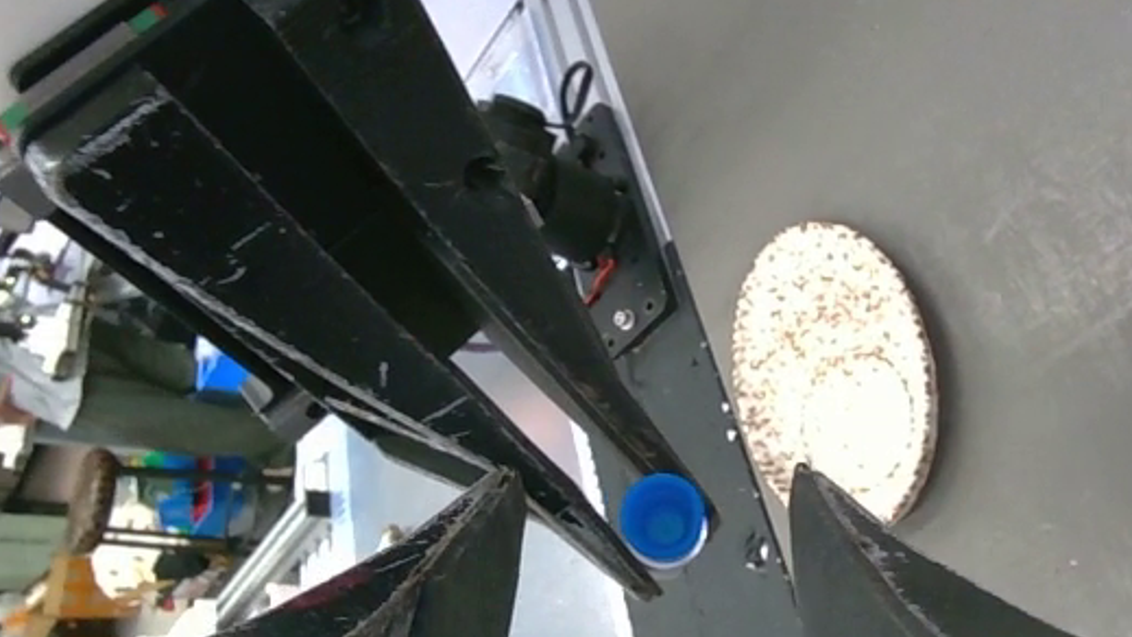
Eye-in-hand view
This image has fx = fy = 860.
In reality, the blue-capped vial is 13 mm wide.
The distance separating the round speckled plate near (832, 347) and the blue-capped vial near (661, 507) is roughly 307 mm.
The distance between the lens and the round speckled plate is 427 mm.
